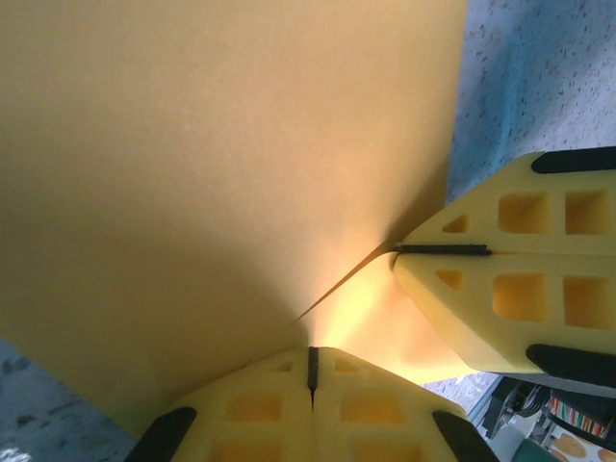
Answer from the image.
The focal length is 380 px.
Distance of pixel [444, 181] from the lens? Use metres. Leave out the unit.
0.109

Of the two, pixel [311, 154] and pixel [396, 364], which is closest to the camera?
pixel [311, 154]

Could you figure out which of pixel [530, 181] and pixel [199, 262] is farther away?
pixel [530, 181]

